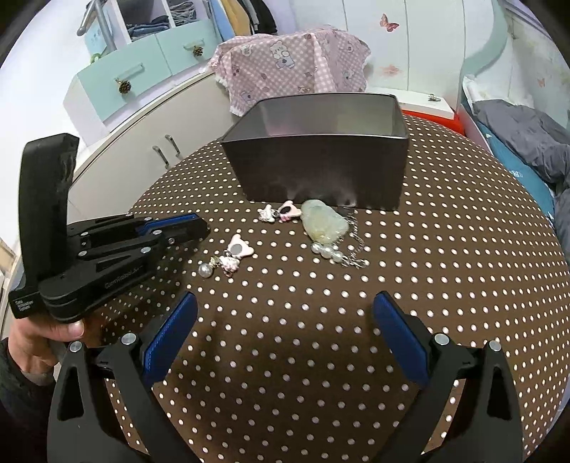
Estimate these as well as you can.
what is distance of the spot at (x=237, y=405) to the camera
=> The depth is 102 millimetres.
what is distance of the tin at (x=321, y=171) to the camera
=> The depth is 156 millimetres.
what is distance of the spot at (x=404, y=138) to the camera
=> The depth is 113 millimetres.
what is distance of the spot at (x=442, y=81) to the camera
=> The depth is 881 millimetres.
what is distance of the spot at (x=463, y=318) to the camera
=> The depth is 99 millimetres.
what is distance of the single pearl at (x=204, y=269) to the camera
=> The depth is 163 millimetres.
